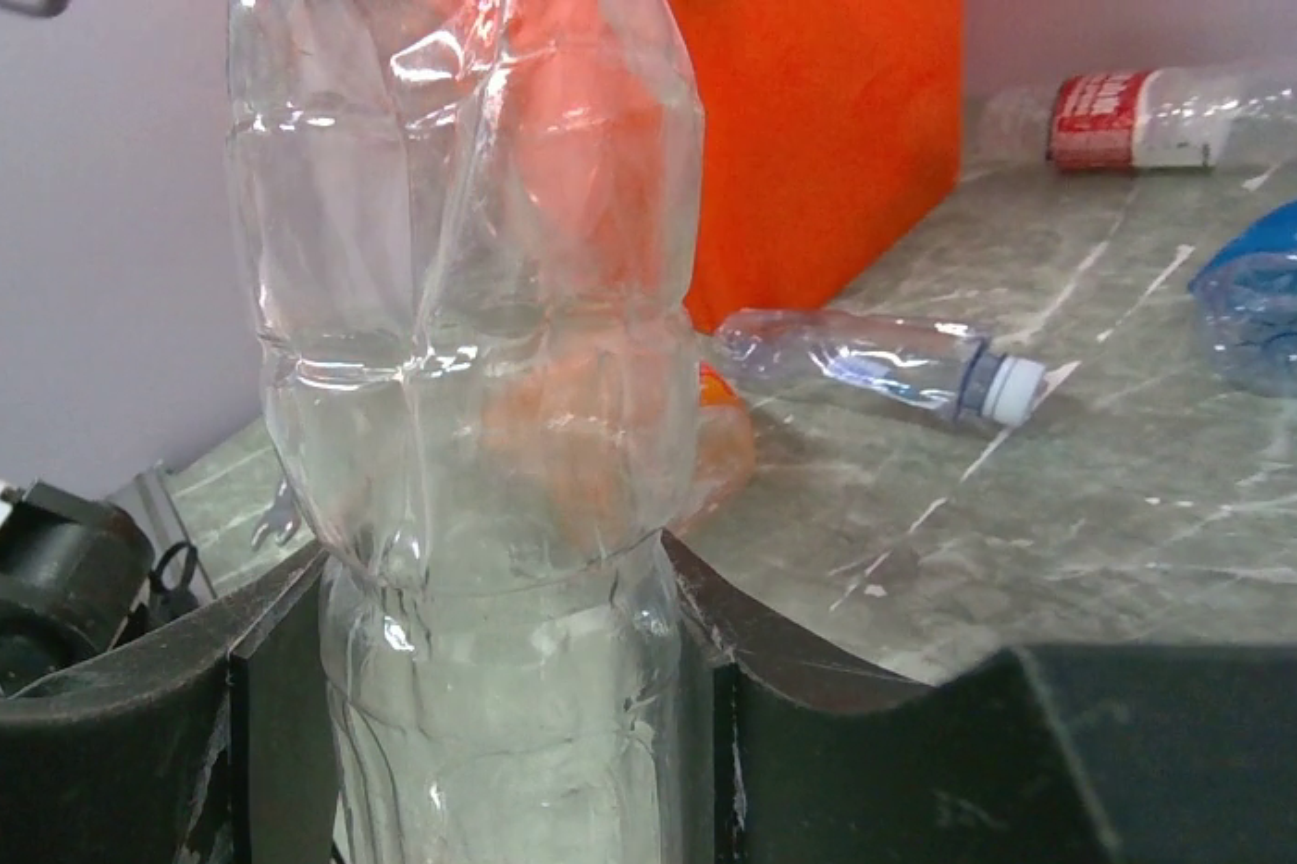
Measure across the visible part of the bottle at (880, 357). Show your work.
Physical size ≈ 17.3 cm
Edges: (720, 327), (1038, 387)
Size in the image = sqrt((1038 - 720)^2 + (387 - 327)^2) = 324 px
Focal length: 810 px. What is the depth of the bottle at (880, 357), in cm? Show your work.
Depth = focal length * physical size / size in the image = 810 * 17.3 / 324 = 43.2 cm
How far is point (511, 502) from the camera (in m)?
0.096
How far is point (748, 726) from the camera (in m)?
0.073
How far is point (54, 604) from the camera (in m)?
0.357
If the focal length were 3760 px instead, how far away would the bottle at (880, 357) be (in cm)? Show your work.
Depth = focal length * physical size / size in the image = 3760 * 17.3 / 324 = 200.8 cm
